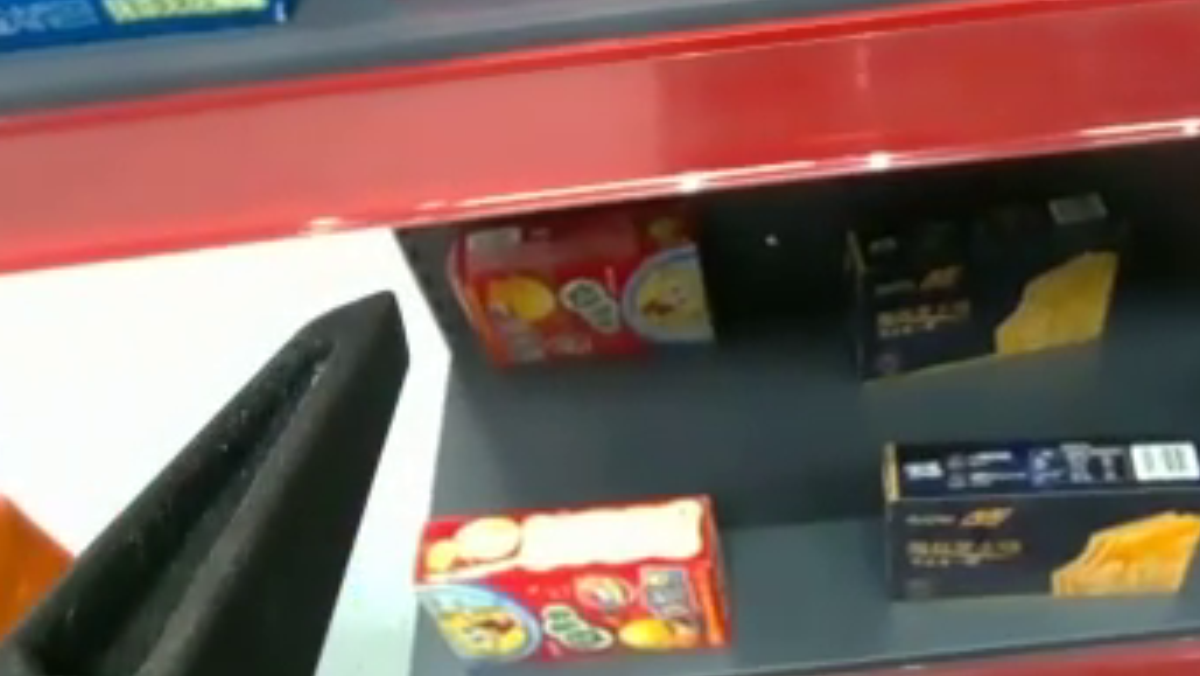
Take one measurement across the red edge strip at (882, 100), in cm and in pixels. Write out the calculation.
Real size: about 3.8 cm
Opposite edges: (872, 10), (890, 167)
Size in the image = sqrt((890 - 872)^2 + (167 - 10)^2) = 158 px
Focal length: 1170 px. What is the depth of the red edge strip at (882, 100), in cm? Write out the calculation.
Distance = focal length * real size / size in the image = 1170 * 3.8 / 158 = 28.1 cm
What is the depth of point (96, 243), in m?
0.30
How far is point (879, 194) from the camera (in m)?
0.71
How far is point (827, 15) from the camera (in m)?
0.28
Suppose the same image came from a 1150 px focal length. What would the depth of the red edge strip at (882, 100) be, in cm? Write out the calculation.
Distance = focal length * real size / size in the image = 1150 * 3.8 / 158 = 27.7 cm
